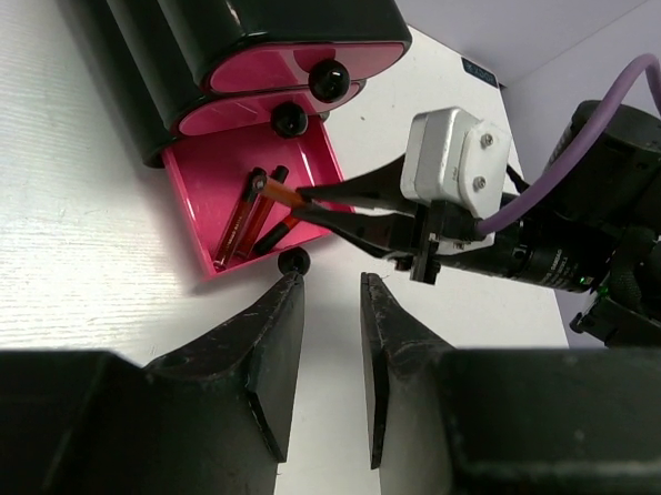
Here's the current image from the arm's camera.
[request] Is the dark-capped red lip stick at [242, 209] rightward of where the gripper currently is?
[reply] No
[request] Estimate the distance from the camera to the dark-capped red lip stick at [242, 209]. Report lengths in centimetres. Leave out the unit.
[reply] 39.6
